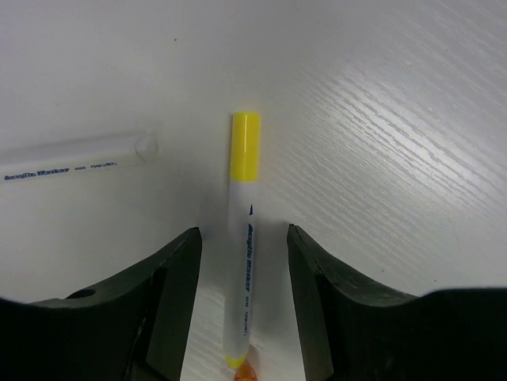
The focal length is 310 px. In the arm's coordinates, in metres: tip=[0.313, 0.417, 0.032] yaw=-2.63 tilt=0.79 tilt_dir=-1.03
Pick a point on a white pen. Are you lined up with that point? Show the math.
White pen: pixel (245, 139)
Going straight down, the gripper lands at: (244, 232)
Gap right in the picture ≈ 0.003 m
Gap up in the picture ≈ 0.043 m
Picture right, in the arm's axes = (cos(yaw), sin(yaw)) = (cos(-2.63), sin(-2.63)) = (-0.872, -0.490)
Picture up, in the arm's axes = (-sin(yaw), cos(yaw)) = (0.490, -0.872)
Move = gap right * picture right + gap up * picture up = 0.003 * (-0.872, -0.490) + 0.043 * (0.490, -0.872) = (0.018, -0.039) m
New position = tip + move = (0.313, 0.417) + (0.018, -0.039) = (0.331, 0.378) m
Length of the move = sqrt(0.018^2 + (-0.039)^2) = 0.043 m
Lined up (within 0.02 m)? 0.043 >= 0.02, so no
